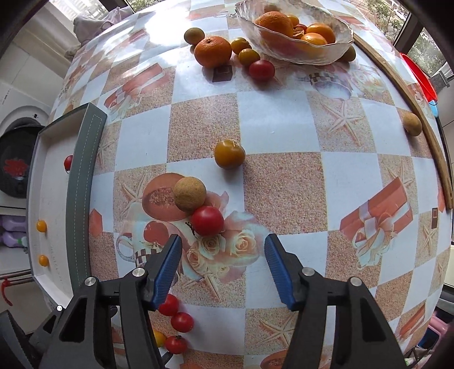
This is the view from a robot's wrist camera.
The distance from the camera to the yellow-brown tomato near (229, 154) comes out to 117 millimeters.
The estimated distance from the brown longan near (189, 194) to the mandarin near (213, 52) is 135 millimeters.
Measured from the camera, the mandarin is 125 millimeters away.
The 3D distance between the red tomato near (206, 220) and the yellow-brown tomato near (229, 154) comes to 48 millimeters.
The breadth of the yellow-brown tomato near (229, 154) is about 22 millimeters.
